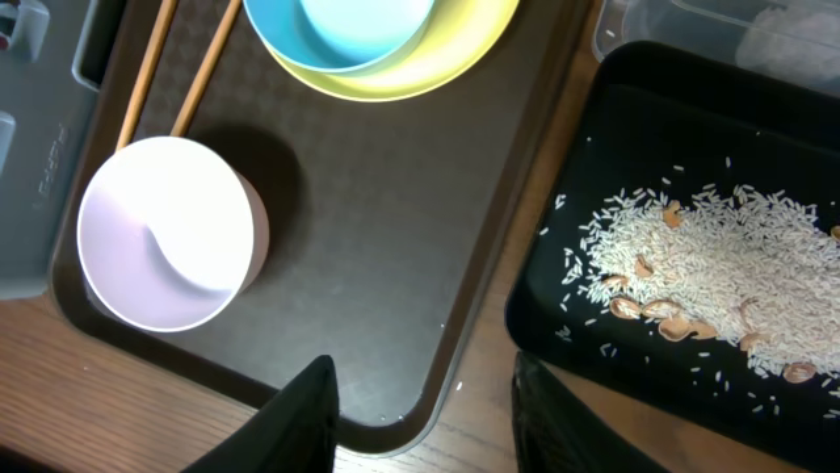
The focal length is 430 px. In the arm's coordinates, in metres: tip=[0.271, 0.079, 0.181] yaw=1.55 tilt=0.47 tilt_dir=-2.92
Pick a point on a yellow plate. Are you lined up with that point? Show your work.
Yellow plate: pixel (467, 21)
Spot straight below the gripper: (451, 294)
Offset right in the image ≈ 0.010 m
Offset up in the image ≈ 0.178 m
Image right, in the arm's axes = (cos(yaw), sin(yaw)) = (cos(1.55), sin(1.55)) = (0.021, 1.000)
Image up, in the arm's axes = (-sin(yaw), cos(yaw)) = (-1.000, 0.021)
Move = offset right * image right + offset up * image up = 0.010 * (0.021, 1.000) + 0.178 * (-1.000, 0.021) = (-0.178, 0.014) m
Target = tip + move = (0.271, 0.079) + (-0.178, 0.014) = (0.093, 0.093) m
Length of the move = sqrt((-0.178)^2 + 0.014^2) = 0.179 m
Lined up (within 0.02 m)? 0.179 >= 0.02, so no
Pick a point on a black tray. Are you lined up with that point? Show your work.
Black tray: pixel (386, 179)
Spot straight below the gripper: (451, 294)
Offset right in the image ≈ -0.045 m
Offset up in the image ≈ 0.078 m
Image right, in the arm's axes = (cos(yaw), sin(yaw)) = (cos(1.55), sin(1.55)) = (0.021, 1.000)
Image up, in the arm's axes = (-sin(yaw), cos(yaw)) = (-1.000, 0.021)
Move = offset right * image right + offset up * image up = -0.045 * (0.021, 1.000) + 0.078 * (-1.000, 0.021) = (-0.079, -0.043) m
Target = tip + move = (0.271, 0.079) + (-0.079, -0.043) = (0.192, 0.036) m
Length of the move = sqrt((-0.079)^2 + (-0.043)^2) = 0.090 m
Lined up (within 0.02 m)? 0.090 >= 0.02, so no
